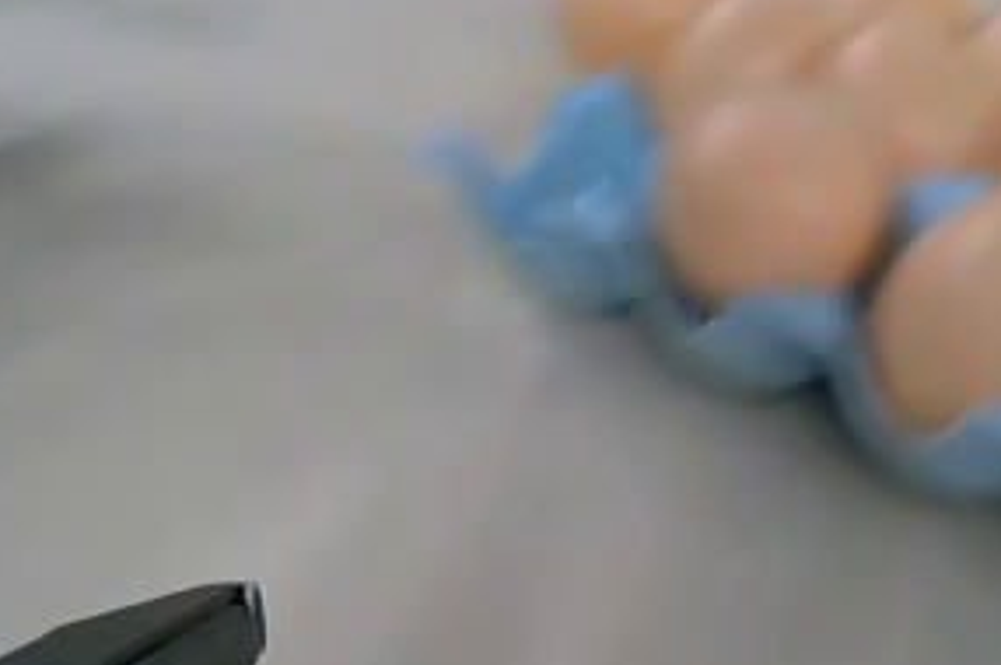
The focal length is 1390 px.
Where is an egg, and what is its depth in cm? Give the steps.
Pixel: (768, 180)
Edges: (657, 206), (882, 175)
Apparent span = sqrt((882 - 657)^2 + (206 - 175)^2) = 227 px
Actual span: about 4.0 cm
Depth = focal length * actual span / apparent span = 1390 * 4.0 / 227 = 24.5 cm
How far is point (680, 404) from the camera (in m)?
0.262
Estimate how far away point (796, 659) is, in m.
0.208
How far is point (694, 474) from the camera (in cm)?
24.5
